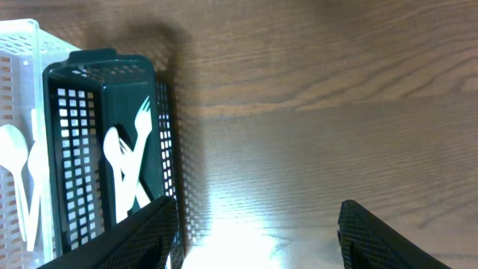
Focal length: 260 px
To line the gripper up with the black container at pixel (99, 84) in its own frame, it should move 217 mm left and 30 mm down.
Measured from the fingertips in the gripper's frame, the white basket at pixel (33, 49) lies 250 mm left, 25 mm up and 223 mm forward.
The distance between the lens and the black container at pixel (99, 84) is 358 mm.
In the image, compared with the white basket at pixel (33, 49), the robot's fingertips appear lower.
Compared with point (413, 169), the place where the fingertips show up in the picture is lower.
